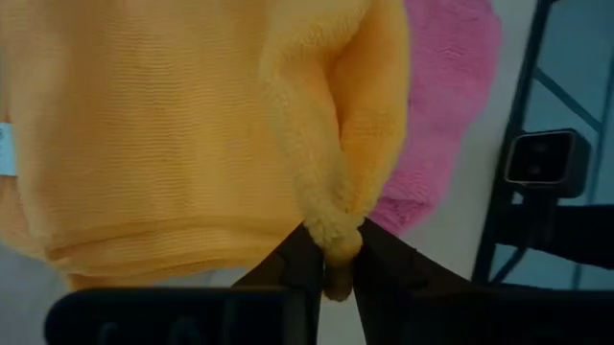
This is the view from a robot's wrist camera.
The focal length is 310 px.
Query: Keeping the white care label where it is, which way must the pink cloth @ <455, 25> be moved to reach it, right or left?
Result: left
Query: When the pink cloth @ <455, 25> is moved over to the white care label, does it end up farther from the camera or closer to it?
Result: closer
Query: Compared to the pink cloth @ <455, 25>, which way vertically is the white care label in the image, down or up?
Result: down
